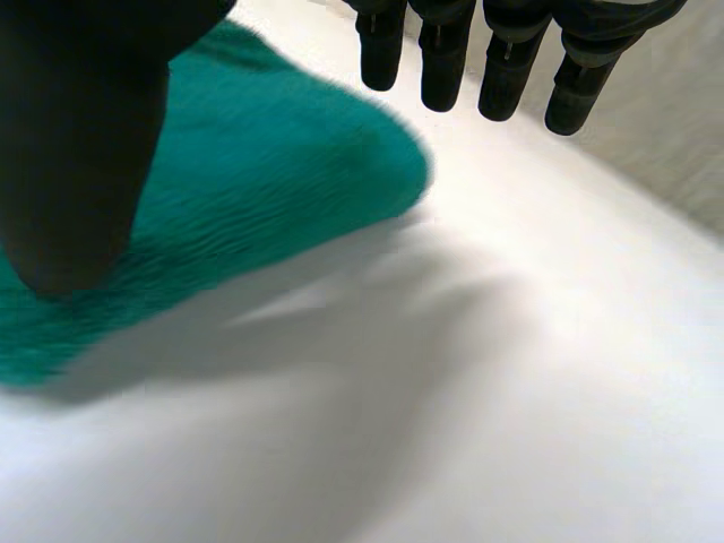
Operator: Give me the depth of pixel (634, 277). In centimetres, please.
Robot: about 31.3 cm
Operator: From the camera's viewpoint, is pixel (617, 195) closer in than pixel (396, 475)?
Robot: no
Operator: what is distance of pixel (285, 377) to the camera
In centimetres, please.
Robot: about 14.9 cm
